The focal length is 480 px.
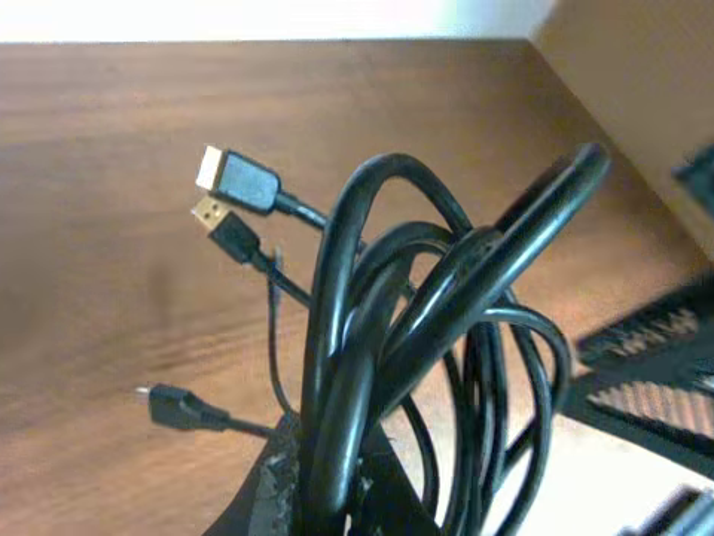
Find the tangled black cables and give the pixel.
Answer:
(415, 328)

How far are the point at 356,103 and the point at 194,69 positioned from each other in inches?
8.58

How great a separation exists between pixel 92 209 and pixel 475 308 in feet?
1.50

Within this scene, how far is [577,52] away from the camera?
91.5 cm

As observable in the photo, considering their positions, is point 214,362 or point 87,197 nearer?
point 214,362

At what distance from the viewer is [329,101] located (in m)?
0.65

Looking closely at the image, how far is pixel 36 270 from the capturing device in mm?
404

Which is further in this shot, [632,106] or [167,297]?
[632,106]

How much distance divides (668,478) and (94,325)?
619mm

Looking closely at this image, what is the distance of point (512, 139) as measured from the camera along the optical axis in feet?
2.53

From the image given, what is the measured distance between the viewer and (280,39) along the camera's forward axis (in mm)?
684

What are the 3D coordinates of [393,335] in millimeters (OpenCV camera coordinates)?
(7, 13, 94)

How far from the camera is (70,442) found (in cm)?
35.2

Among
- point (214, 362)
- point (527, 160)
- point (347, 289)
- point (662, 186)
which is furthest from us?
point (662, 186)

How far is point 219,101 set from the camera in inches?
22.82

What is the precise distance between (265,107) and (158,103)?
0.13 m

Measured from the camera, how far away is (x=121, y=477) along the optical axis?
1.160 ft

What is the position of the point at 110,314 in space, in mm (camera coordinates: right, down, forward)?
(-214, 41, 409)
